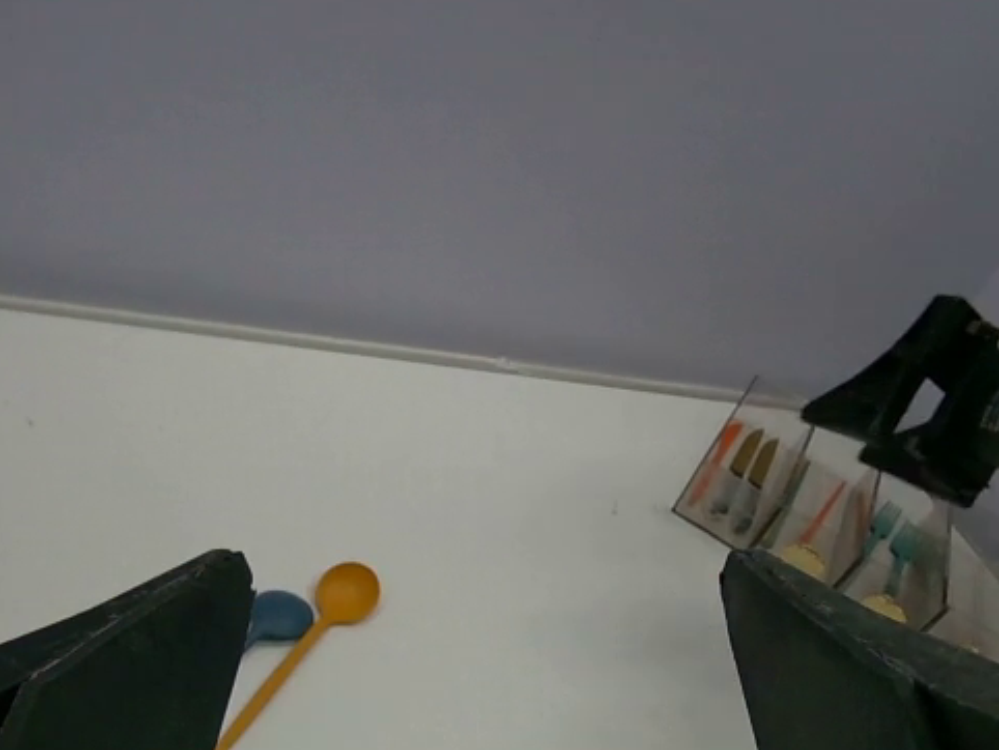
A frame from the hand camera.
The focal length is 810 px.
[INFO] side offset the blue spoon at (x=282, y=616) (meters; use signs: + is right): -0.14
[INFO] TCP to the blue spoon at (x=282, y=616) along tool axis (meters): 0.18
